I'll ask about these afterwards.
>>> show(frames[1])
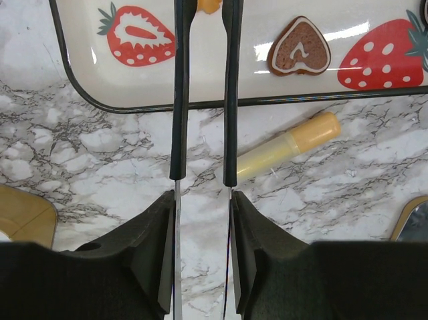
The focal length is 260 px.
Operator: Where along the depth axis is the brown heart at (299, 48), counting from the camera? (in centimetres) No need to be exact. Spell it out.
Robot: twenty-one centimetres
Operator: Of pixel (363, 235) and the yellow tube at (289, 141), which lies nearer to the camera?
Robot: the yellow tube at (289, 141)
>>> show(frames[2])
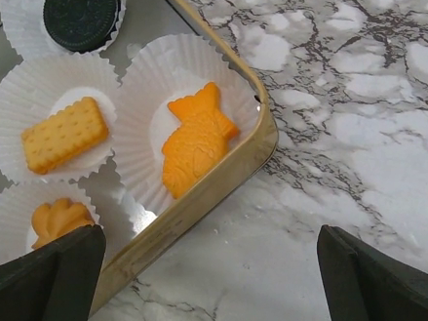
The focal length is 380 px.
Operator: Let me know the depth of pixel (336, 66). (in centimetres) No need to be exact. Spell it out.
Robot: twenty-one centimetres
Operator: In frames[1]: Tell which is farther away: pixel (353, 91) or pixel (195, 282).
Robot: pixel (195, 282)
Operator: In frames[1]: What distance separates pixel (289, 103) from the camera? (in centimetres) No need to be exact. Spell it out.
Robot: twenty-four centimetres
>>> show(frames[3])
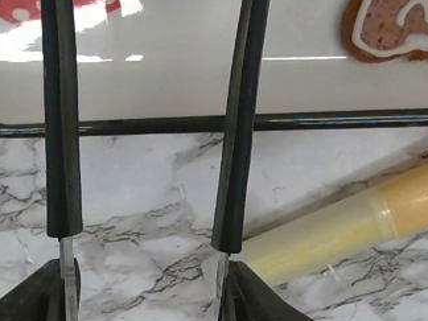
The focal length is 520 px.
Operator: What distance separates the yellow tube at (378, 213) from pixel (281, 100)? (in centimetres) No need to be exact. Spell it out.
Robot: six centimetres
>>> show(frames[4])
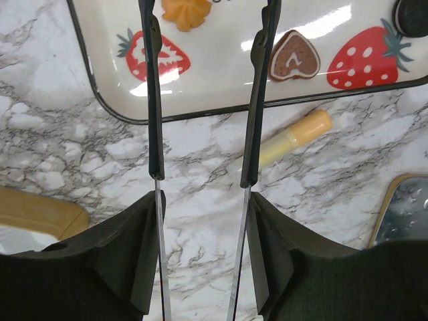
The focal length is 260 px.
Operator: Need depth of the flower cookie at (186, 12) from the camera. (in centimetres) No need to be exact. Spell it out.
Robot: twenty-three centimetres
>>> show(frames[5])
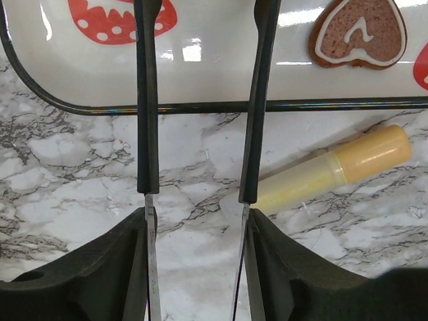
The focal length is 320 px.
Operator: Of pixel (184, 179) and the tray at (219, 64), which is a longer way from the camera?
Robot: pixel (184, 179)
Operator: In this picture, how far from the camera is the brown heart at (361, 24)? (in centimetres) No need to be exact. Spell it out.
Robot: seventeen centimetres
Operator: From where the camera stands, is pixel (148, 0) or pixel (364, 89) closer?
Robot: pixel (148, 0)
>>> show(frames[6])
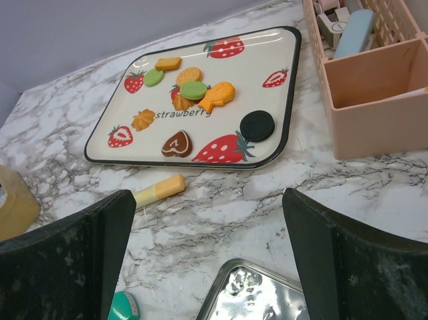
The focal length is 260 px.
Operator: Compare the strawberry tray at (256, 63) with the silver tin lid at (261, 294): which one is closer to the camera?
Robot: the silver tin lid
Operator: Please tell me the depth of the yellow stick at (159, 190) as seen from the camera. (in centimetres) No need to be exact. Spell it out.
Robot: thirty-five centimetres
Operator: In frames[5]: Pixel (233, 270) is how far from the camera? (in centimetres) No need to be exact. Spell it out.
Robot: twenty-four centimetres
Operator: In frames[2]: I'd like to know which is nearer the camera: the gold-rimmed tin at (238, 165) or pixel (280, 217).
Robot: the gold-rimmed tin at (238, 165)
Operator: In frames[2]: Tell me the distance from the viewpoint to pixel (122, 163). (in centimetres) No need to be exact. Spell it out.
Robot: twenty centimetres
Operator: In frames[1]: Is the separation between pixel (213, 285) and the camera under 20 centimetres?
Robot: no
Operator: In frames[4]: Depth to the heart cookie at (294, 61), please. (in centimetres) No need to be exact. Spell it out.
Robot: twenty-five centimetres
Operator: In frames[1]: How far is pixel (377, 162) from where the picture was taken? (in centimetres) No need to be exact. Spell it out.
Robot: twenty-five centimetres
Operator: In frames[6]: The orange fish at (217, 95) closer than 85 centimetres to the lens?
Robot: yes
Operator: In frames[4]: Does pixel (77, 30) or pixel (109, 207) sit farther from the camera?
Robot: pixel (109, 207)
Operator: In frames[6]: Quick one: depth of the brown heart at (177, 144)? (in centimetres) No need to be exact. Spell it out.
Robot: thirty-nine centimetres
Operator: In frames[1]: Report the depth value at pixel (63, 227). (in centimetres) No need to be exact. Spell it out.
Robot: twenty-eight centimetres
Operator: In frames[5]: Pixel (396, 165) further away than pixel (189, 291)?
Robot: no
